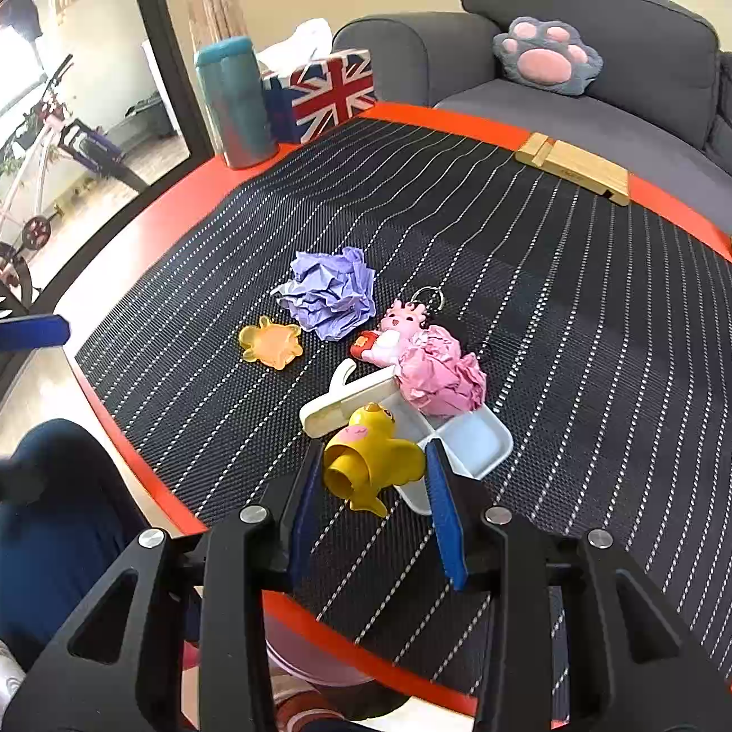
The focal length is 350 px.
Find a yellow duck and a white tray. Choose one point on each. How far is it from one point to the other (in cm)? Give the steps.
Yellow duck: pixel (370, 456), depth ≈ 10.9 cm
White tray: pixel (477, 442), depth ≈ 15.0 cm
Offset across the image ≈ 4.9 cm
Depth offset = 15.0 - 10.9 = 4.1 cm
Straight-line distance = √(offset across the image² + depth offset²) = √(4.9² + 4.1²) = 6.4 cm
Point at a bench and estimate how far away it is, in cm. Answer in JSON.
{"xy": [148, 210], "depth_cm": 32.3}
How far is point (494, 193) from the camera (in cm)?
26.5
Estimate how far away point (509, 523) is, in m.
0.073
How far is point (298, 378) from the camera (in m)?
0.189
